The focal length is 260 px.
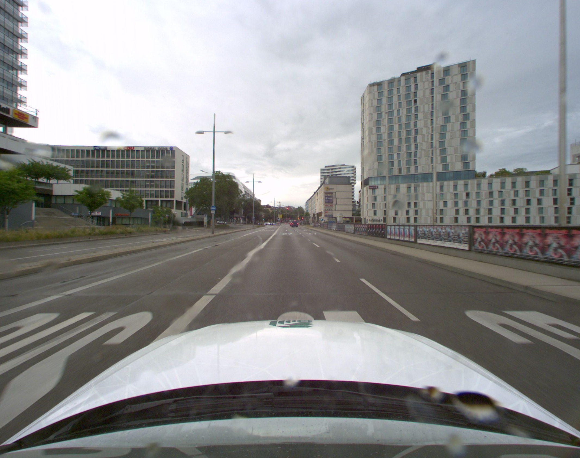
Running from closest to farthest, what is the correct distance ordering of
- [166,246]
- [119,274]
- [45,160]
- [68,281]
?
[68,281]
[119,274]
[166,246]
[45,160]

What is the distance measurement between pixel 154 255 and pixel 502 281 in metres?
13.2

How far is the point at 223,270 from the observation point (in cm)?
852

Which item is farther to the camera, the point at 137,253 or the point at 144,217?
the point at 144,217

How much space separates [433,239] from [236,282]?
941 cm

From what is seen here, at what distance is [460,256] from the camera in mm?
10111

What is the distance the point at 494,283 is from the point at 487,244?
2.92 meters

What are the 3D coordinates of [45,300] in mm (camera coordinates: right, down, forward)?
(-5014, 1435, 5390)

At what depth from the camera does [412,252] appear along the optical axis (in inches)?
468

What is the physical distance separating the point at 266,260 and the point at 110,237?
2719 centimetres

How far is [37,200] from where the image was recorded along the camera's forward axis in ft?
72.8

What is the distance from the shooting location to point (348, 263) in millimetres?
9746

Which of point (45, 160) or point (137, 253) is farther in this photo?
point (45, 160)

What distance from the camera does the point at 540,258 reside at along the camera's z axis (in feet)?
22.7

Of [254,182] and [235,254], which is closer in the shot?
[235,254]

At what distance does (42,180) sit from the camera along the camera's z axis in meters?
66.6

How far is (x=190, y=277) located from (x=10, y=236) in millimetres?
21359

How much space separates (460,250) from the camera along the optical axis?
10232 millimetres

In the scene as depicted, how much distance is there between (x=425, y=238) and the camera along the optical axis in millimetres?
12606

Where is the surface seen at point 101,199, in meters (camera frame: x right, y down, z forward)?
(-21.83, -3.45, 30.15)

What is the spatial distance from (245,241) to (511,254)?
17986 millimetres

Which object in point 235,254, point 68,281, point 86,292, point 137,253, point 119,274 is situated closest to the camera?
point 86,292

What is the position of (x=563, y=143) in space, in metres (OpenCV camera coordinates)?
(7.05, -2.19, 6.79)
